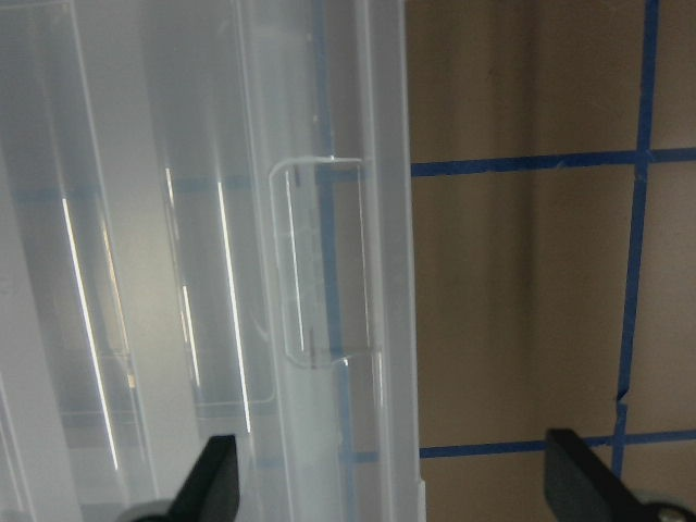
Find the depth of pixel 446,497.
~0.445 m

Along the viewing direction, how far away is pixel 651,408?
~0.426 m

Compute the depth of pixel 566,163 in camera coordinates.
~0.375 m

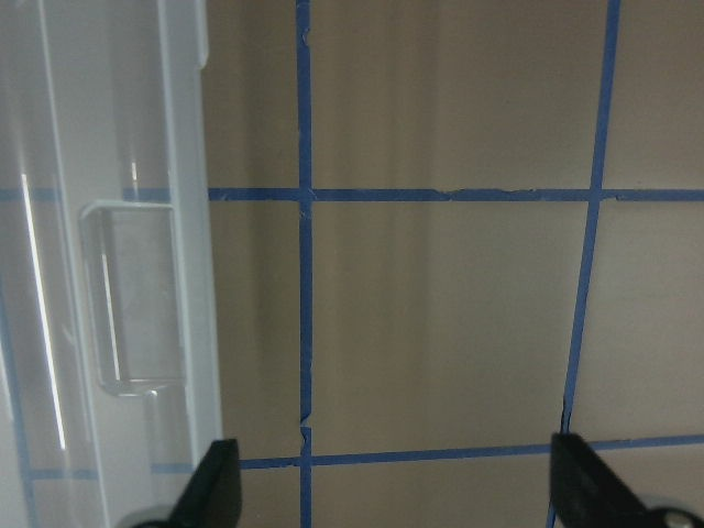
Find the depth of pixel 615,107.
~0.407 m

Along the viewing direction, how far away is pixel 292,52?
~0.372 m

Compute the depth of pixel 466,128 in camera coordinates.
~0.399 m

